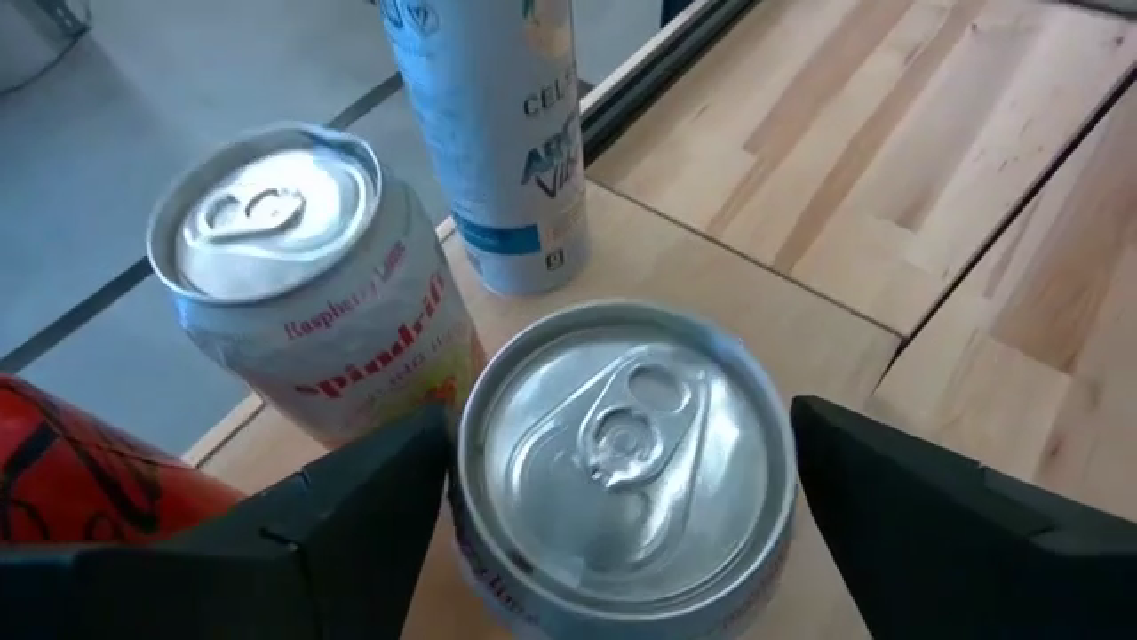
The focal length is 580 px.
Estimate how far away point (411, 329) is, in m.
0.14
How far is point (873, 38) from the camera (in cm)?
41.8
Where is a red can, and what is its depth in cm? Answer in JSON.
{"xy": [54, 480], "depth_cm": 12.2}
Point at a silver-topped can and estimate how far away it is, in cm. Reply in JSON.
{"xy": [622, 447], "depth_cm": 9.4}
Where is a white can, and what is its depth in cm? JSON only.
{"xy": [304, 287], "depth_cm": 11.9}
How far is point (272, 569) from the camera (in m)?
0.05
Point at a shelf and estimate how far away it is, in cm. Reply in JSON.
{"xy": [711, 267], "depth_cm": 26.3}
